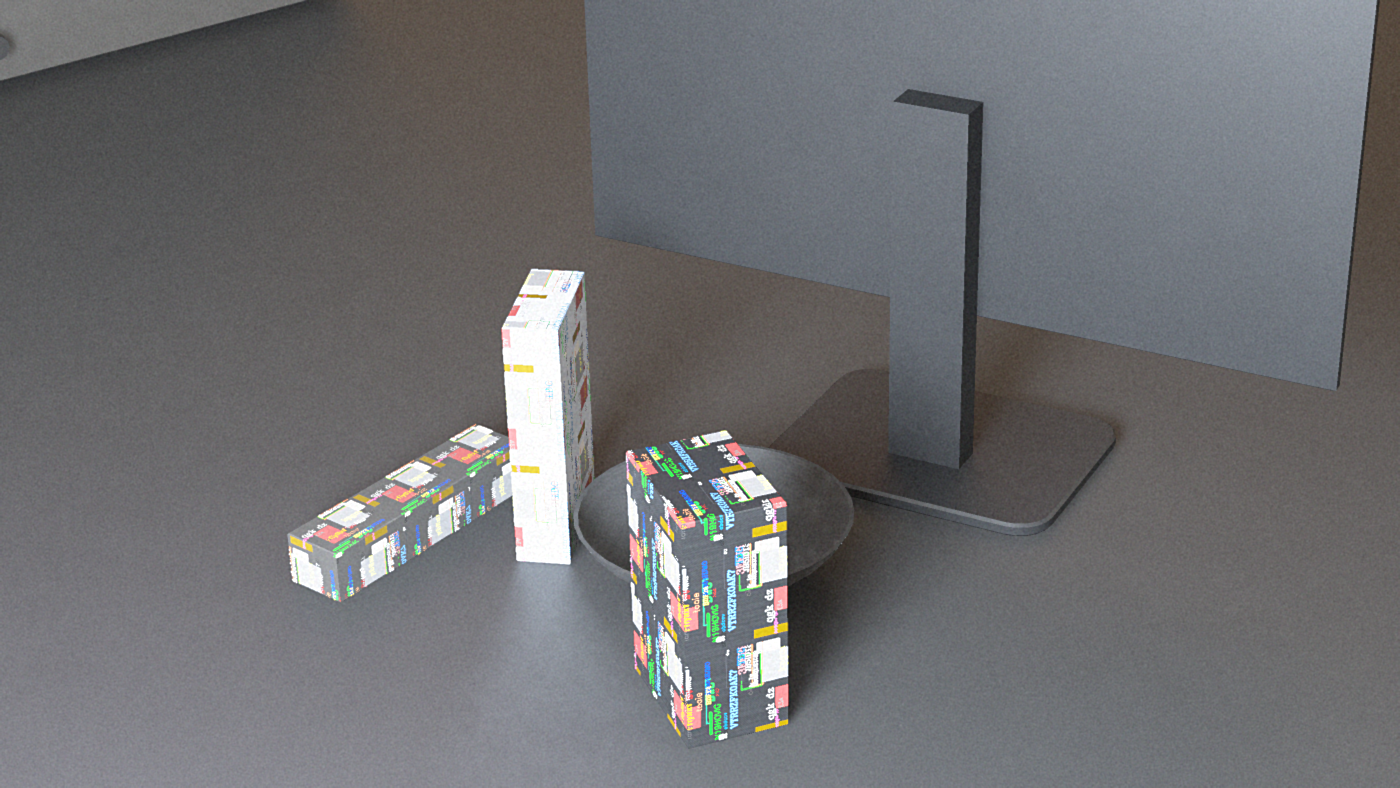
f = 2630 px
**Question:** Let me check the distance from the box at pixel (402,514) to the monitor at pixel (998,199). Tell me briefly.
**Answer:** Roughly 0.46m.

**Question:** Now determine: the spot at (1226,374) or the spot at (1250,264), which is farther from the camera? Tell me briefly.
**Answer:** The spot at (1226,374), I'd say.

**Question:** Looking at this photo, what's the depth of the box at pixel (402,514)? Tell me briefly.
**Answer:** Depth: 1.77m.

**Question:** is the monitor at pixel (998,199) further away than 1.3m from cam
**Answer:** Yes

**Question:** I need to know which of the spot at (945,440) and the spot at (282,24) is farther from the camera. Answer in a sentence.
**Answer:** I think the spot at (282,24).

